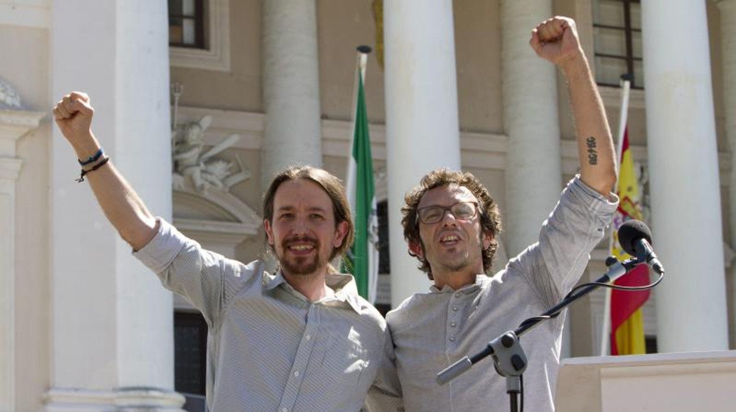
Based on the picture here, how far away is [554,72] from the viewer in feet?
64.1

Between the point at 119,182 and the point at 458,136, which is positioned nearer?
the point at 119,182

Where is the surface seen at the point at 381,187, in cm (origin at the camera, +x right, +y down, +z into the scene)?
(13, -18, 1883)

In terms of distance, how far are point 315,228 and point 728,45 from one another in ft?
54.2

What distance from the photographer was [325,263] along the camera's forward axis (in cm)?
484

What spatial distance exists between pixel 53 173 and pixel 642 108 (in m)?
8.88

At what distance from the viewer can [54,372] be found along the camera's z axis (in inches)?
512

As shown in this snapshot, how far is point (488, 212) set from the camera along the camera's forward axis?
5.14m

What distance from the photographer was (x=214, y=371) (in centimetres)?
485

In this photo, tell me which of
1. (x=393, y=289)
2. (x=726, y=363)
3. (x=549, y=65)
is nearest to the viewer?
(x=726, y=363)

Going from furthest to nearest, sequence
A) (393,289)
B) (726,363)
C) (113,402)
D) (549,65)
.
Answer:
(549,65)
(393,289)
(113,402)
(726,363)

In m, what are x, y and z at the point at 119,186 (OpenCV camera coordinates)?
(-0.64, -0.05, 4.83)

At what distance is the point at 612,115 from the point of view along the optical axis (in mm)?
20281

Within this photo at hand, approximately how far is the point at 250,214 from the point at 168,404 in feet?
16.6

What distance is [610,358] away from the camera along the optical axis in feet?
14.8

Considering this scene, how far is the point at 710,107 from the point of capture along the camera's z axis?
56.6 ft

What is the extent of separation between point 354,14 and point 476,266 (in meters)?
14.1

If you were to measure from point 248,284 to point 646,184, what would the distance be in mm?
15476

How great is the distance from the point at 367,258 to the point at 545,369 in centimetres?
1087

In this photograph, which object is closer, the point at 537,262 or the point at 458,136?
the point at 537,262

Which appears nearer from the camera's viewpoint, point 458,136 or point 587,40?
point 458,136

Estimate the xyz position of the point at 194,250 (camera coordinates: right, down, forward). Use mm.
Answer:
(-455, 117, 4887)

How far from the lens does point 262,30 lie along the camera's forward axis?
1833 cm
